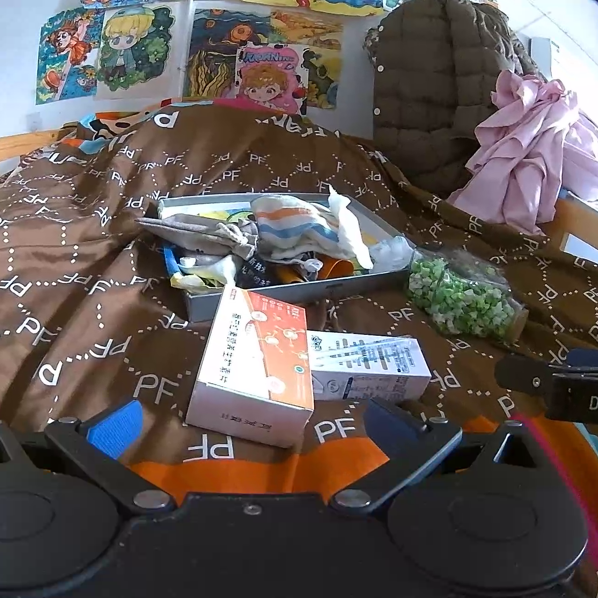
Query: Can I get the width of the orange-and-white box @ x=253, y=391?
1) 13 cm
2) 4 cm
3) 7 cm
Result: 3
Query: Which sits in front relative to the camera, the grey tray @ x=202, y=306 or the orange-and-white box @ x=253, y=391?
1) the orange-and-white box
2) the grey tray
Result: 1
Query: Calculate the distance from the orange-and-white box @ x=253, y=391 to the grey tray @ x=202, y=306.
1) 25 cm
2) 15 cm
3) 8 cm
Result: 2
